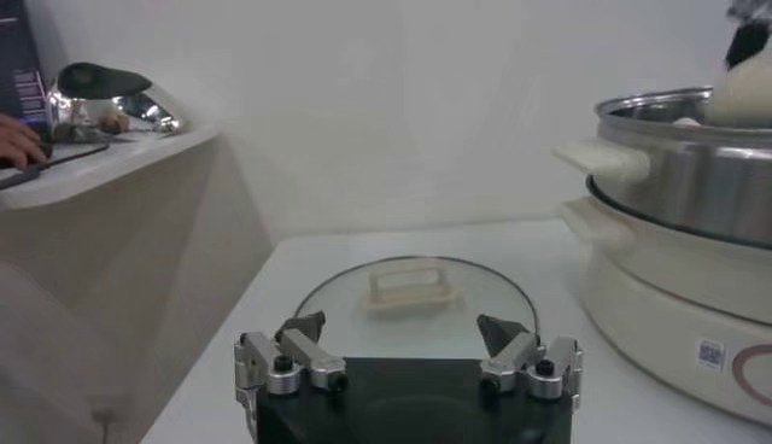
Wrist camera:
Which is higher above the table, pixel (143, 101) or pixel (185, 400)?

pixel (143, 101)

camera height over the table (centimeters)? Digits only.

28.0

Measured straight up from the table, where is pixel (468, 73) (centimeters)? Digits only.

24.1

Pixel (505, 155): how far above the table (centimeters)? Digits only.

11.2

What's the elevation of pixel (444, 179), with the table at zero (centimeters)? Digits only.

7.9

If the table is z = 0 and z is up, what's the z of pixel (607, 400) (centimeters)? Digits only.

0.0

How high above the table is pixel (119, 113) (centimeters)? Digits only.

24.0

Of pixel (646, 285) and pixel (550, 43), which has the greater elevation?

pixel (550, 43)

